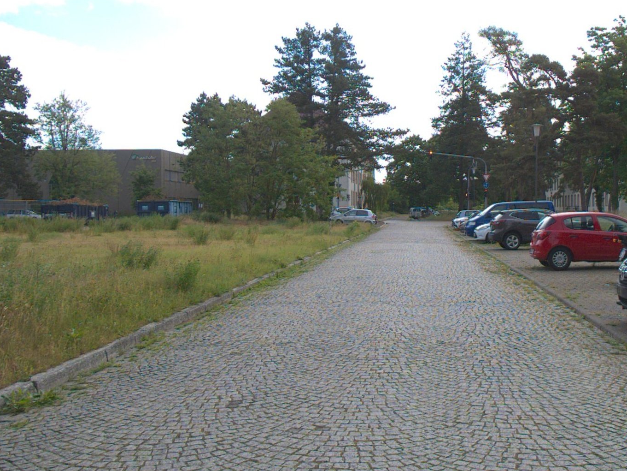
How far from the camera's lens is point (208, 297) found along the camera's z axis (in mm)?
12901

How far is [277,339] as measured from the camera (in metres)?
9.00

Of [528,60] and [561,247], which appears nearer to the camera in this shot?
[561,247]

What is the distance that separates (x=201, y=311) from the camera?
39.6 feet

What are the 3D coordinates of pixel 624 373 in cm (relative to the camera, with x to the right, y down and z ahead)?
(306, 130, 716)

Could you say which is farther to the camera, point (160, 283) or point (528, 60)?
point (528, 60)

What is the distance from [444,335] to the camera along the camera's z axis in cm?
888

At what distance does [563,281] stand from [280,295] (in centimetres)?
631

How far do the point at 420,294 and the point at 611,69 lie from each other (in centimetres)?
6524

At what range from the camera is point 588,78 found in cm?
5830

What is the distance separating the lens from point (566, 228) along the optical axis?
63.2 feet

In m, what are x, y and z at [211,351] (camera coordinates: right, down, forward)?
(-1.14, 1.23, 8.47)

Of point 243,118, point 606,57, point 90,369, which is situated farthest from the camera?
point 606,57

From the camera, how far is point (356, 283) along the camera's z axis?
1521 centimetres

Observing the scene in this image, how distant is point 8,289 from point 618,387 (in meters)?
7.53

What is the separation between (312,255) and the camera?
24452 mm

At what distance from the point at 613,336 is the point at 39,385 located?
667 centimetres

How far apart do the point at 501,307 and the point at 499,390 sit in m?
5.19

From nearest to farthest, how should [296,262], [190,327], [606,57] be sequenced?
[190,327]
[296,262]
[606,57]

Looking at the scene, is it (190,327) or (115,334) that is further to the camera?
(190,327)

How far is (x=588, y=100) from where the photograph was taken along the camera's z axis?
194ft

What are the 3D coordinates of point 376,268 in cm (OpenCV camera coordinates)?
(158, 79, 1875)

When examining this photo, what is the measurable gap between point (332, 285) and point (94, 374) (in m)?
7.80
